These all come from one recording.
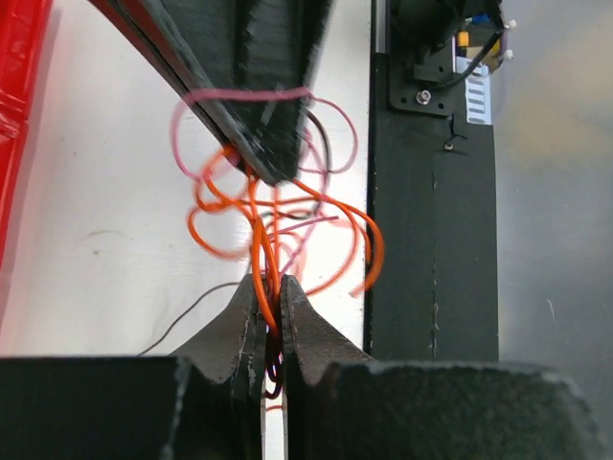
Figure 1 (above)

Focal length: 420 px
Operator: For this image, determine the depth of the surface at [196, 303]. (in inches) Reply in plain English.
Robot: The photo places the surface at [196, 303] at a depth of 13.5 in.
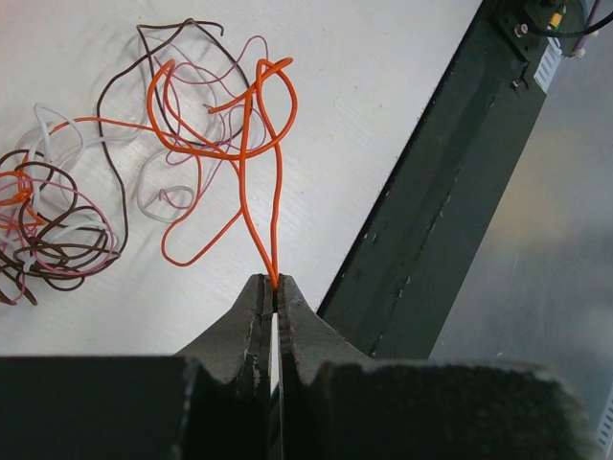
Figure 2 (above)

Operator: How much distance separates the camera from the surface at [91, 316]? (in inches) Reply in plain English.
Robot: The camera sees the surface at [91, 316] at a depth of 10.1 in.
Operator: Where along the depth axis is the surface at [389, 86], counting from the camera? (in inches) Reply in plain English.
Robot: Looking through the camera, the surface at [389, 86] is about 14.6 in away.
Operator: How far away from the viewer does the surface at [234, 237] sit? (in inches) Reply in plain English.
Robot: The surface at [234, 237] is at a depth of 11.9 in.
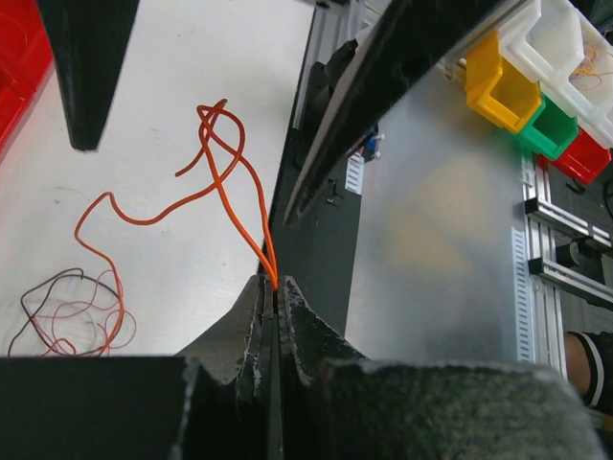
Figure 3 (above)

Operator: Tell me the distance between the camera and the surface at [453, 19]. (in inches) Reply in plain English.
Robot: The depth of the surface at [453, 19] is 4.2 in.
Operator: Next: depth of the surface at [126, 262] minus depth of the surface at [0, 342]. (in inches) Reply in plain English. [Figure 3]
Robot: Relative to the surface at [0, 342], the surface at [126, 262] is further back by 3.0 in.
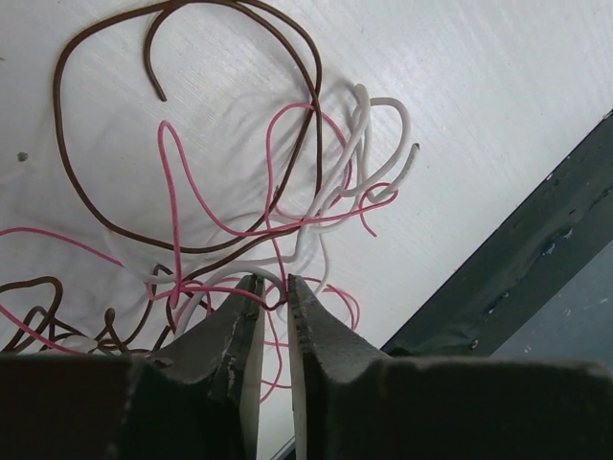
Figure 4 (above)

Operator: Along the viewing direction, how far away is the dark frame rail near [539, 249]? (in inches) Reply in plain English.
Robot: The camera is separated from the dark frame rail near [539, 249] by 11.5 in.
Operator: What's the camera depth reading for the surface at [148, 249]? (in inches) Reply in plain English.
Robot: The surface at [148, 249] is at a depth of 6.1 in.
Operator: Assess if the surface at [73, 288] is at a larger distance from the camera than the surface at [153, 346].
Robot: No.
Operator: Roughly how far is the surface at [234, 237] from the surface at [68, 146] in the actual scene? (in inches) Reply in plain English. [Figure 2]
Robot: In the real scene, the surface at [234, 237] and the surface at [68, 146] are separated by 4.8 in, point to point.
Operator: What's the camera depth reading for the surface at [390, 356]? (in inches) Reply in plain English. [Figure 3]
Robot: The depth of the surface at [390, 356] is 22.2 in.
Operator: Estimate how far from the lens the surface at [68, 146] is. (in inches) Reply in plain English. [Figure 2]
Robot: The distance between the lens and the surface at [68, 146] is 9.8 in.
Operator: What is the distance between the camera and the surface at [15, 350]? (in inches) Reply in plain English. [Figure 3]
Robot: From the lens, the surface at [15, 350] is about 14.1 in away.
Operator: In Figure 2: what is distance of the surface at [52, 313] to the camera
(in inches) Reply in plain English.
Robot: The depth of the surface at [52, 313] is 9.6 in.
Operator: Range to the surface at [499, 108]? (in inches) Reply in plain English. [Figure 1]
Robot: The depth at the surface at [499, 108] is 17.5 in.
